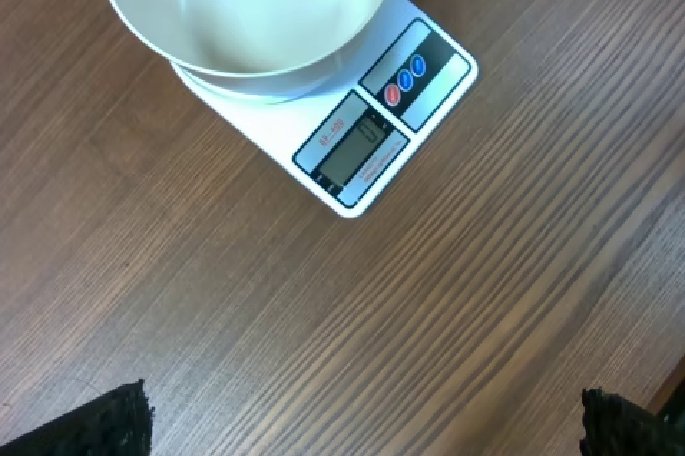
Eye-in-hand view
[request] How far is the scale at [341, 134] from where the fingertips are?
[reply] 10.2 inches
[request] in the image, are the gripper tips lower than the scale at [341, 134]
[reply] yes
